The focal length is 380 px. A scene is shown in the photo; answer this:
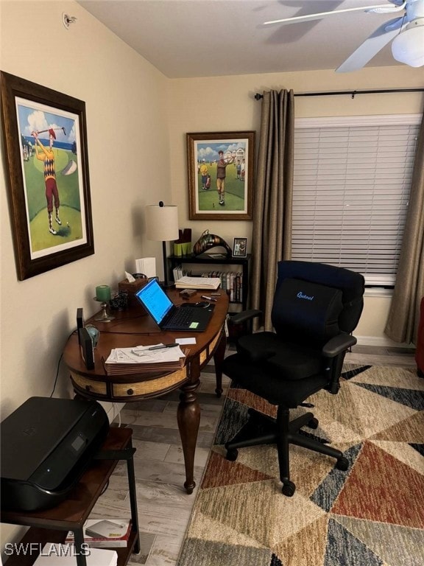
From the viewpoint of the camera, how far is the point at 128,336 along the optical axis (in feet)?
6.14

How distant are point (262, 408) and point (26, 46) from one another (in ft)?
7.93

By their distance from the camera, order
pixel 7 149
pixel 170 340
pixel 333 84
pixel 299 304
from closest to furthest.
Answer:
pixel 7 149 < pixel 170 340 < pixel 299 304 < pixel 333 84

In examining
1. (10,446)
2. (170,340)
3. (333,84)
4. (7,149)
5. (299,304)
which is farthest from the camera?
(333,84)

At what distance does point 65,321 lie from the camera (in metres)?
1.95

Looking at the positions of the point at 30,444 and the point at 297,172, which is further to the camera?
the point at 297,172

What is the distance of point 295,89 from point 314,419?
8.75ft

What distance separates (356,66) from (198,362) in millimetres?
1774

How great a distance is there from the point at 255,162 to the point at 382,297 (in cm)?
171

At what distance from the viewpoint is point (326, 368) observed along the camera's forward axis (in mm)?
2014

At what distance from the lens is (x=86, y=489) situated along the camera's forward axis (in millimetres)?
1222

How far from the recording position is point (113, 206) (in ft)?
7.96

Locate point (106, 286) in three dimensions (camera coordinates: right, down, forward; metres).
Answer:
(-0.59, 0.02, 2.10)

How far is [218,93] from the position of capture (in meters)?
3.36

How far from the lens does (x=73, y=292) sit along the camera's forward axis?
2.01 metres

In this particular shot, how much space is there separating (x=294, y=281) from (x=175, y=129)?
201 cm

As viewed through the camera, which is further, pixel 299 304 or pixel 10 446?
pixel 299 304

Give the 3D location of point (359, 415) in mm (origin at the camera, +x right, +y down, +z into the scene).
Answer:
(997, 893, 2557)

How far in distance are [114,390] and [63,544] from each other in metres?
0.56

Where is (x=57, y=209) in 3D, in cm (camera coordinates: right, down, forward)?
(-74, -35, 182)

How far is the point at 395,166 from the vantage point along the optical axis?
10.8 feet

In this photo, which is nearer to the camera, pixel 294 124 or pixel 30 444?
pixel 30 444

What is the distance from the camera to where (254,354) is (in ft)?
6.84
